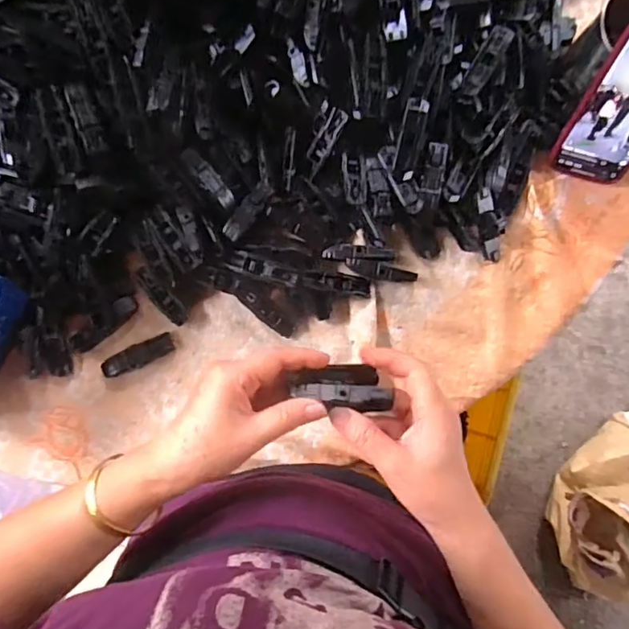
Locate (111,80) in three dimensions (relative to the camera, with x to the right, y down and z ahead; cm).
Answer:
(-17.6, -20.4, 44.9)

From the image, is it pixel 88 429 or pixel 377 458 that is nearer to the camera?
pixel 377 458

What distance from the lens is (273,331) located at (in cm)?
52.7

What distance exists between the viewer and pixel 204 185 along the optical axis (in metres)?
0.49

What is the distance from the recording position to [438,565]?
0.36 metres

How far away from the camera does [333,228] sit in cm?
52.9

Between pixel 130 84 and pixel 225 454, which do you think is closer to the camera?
pixel 225 454

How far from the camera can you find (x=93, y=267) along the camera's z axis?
1.626 ft

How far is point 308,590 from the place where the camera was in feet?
0.94

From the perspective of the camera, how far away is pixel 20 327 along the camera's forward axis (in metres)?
0.51

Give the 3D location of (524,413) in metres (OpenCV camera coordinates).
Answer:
(0.518, 0.243, 1.283)

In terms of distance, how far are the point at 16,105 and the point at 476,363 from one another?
0.50 m

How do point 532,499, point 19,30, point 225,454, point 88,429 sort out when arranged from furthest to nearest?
point 532,499 > point 88,429 > point 19,30 > point 225,454

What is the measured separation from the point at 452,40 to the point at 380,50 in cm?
7.1

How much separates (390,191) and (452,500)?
294mm

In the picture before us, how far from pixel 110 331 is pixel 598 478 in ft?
3.45

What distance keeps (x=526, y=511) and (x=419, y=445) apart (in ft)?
3.52

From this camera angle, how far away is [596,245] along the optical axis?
1.746ft

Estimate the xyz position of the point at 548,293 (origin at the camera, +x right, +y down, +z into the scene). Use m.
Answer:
(0.239, -0.022, 0.532)

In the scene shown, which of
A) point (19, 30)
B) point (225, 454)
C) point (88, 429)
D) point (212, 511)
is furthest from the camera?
point (88, 429)

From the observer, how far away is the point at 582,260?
534 mm

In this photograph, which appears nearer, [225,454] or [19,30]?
[225,454]

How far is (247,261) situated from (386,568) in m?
0.30
